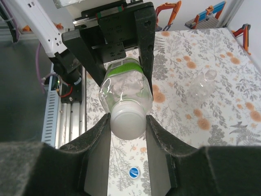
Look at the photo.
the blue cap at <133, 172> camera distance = 43.0 centimeters
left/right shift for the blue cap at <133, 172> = 0.8 centimeters to the right
